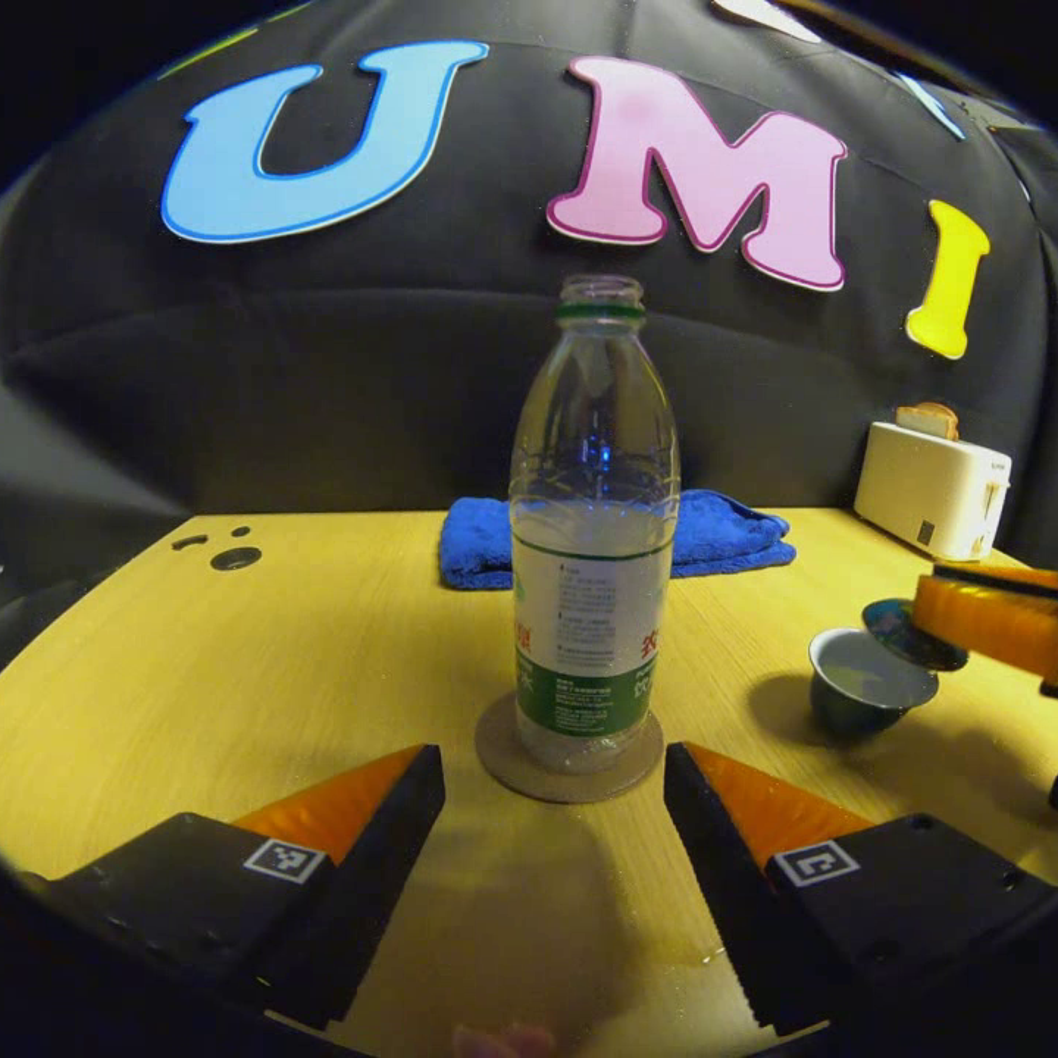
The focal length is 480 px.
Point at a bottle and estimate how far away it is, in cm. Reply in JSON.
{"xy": [594, 494], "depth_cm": 14.2}
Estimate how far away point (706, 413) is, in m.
0.500
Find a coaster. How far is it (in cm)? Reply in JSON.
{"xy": [554, 788], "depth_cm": 18.4}
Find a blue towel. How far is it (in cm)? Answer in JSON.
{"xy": [731, 541], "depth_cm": 44.1}
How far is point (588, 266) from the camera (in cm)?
37.4
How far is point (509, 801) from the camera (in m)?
0.179
